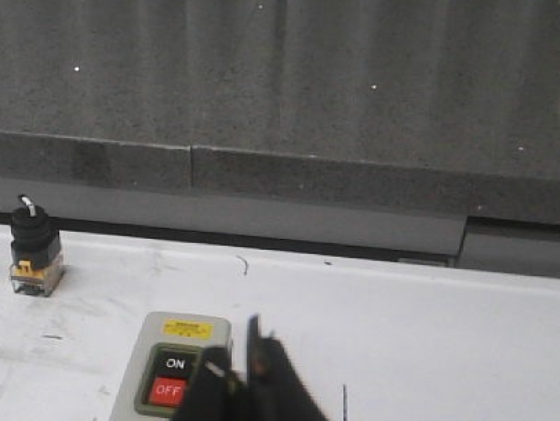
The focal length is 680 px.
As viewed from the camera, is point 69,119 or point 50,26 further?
point 50,26

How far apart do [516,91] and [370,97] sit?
145mm

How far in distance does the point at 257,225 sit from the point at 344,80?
18.9 centimetres

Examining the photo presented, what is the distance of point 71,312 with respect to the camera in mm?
493

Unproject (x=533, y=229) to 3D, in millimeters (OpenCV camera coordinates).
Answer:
(201, 15, 561)

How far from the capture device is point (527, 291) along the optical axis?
0.555 metres

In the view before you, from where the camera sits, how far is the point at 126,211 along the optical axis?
22.75 inches

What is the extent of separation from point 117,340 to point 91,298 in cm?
5.3

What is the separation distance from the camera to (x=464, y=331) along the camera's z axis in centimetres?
50.8

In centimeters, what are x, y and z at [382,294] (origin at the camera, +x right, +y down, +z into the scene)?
(8.0, 6.6, 53.8)

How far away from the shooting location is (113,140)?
0.530m

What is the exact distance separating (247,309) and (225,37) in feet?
1.234

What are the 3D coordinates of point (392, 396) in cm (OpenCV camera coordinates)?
(7.2, 12.1, 44.9)

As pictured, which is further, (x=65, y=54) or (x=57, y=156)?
(x=65, y=54)

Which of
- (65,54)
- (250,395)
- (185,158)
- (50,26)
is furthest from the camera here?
(50,26)

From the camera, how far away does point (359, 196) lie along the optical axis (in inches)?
21.19

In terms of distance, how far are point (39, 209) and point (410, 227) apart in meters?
0.294

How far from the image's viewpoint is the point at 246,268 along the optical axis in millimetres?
557

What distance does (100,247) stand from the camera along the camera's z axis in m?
0.565

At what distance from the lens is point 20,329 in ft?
1.557

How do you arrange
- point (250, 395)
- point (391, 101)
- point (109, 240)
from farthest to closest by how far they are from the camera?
point (391, 101)
point (109, 240)
point (250, 395)

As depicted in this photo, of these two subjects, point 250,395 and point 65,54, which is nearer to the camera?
point 250,395

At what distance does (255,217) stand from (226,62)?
204mm
